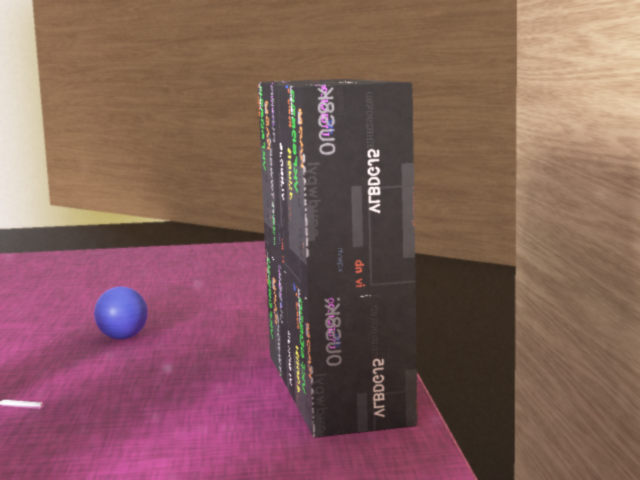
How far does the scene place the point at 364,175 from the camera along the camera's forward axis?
0.498m

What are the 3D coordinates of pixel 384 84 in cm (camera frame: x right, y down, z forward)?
(3.3, -8.1, 49.2)

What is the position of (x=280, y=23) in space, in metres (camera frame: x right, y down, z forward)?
(-0.177, -0.973, 4.263)

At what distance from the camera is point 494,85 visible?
359.8 cm

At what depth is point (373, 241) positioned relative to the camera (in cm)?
50.6

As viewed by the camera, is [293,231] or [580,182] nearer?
[293,231]

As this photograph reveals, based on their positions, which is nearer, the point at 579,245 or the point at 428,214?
the point at 579,245

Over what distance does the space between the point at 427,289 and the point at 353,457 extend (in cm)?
287.6

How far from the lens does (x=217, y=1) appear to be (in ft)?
14.779

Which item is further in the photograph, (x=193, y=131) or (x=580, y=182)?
(x=193, y=131)

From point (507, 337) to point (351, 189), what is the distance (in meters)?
2.331

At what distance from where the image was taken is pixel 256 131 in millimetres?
4474

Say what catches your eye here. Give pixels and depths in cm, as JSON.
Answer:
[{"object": "box", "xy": [341, 250], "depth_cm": 50.3}]

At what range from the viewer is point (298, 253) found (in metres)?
0.523

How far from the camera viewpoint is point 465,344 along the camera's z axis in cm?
269.5

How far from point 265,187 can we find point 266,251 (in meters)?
0.046

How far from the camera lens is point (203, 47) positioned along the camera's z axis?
15.157 feet

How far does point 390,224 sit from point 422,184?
11.204 feet
